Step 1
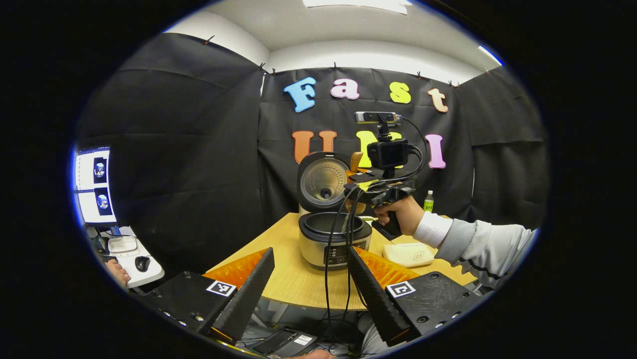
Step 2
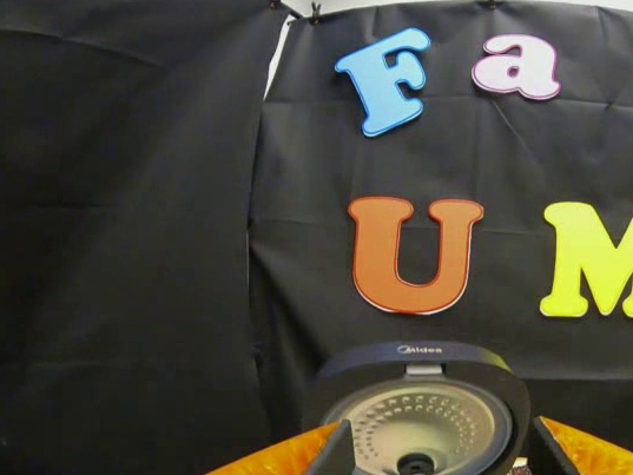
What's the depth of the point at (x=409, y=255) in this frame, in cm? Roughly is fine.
86 centimeters

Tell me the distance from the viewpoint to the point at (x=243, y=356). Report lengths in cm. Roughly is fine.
94 centimeters

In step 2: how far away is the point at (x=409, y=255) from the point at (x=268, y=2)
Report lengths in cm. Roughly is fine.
101 centimeters

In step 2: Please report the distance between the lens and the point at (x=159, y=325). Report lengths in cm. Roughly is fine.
81 centimeters

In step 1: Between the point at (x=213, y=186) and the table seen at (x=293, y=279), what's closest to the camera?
The table seen at (x=293, y=279)

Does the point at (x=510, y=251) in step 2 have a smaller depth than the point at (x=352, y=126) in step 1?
Yes

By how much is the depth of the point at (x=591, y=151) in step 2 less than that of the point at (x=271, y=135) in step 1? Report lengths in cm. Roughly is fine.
44 centimeters

